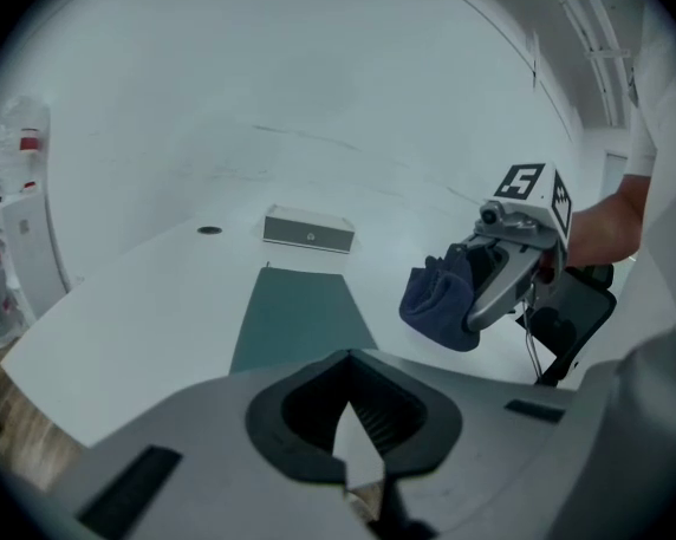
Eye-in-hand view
Query: Please report how much more distance separates the camera from the surface at (210, 196) than from the surface at (499, 306). A rough figure will do. Answer in a sentence.
Result: The surface at (210, 196) sits deeper in the scene than the surface at (499, 306), by 37 centimetres.
Query: Give me the range from the camera to the surface at (192, 310). A rough figure will do. Answer in a sentence.
Result: The distance between the lens and the surface at (192, 310) is 19 centimetres.
Query: What's the z-distance of the surface at (222, 175) from the camera? A rough figure will do. Answer in a sentence.
Result: Measured from the camera, the surface at (222, 175) is 47 centimetres away.
Query: For this image, determine the depth of the surface at (288, 186). A rough figure will do. Answer in a sentence.
Result: The surface at (288, 186) lies at roughly 52 centimetres from the camera.
